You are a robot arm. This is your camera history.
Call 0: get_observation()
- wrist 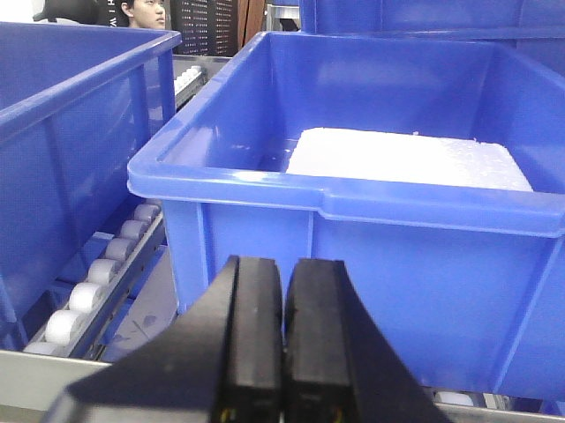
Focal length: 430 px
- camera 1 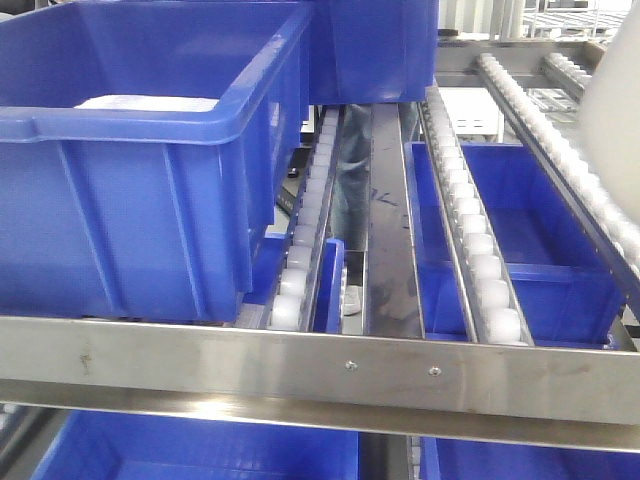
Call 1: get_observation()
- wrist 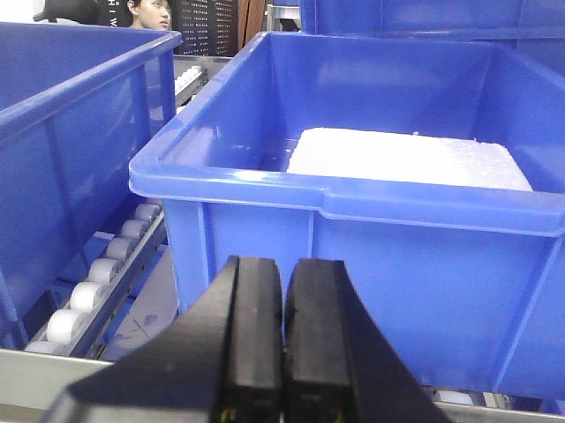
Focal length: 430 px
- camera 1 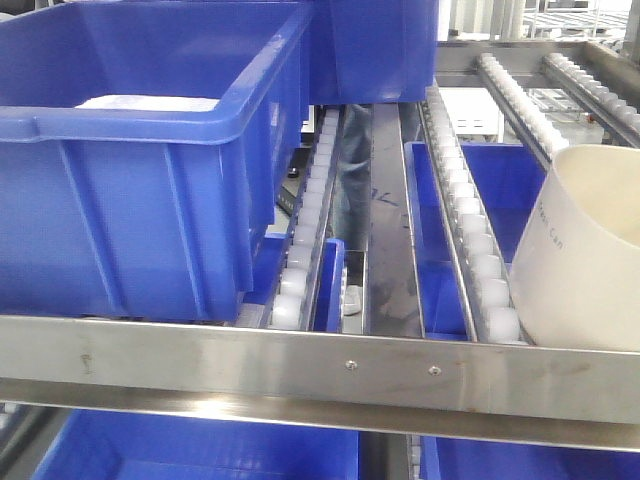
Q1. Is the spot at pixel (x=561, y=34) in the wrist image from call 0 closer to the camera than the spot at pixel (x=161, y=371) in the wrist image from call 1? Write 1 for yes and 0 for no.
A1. 0

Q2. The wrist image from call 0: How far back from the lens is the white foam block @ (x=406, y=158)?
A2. Approx. 49.0cm

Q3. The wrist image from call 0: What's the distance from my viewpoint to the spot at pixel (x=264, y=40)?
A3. Approx. 63.3cm

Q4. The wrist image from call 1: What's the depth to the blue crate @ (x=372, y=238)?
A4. Approx. 26.2cm

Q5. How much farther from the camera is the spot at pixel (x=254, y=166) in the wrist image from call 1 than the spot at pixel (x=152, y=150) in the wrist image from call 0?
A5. 30.9cm

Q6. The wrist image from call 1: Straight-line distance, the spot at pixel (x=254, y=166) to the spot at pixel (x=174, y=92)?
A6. Approx. 20.2cm

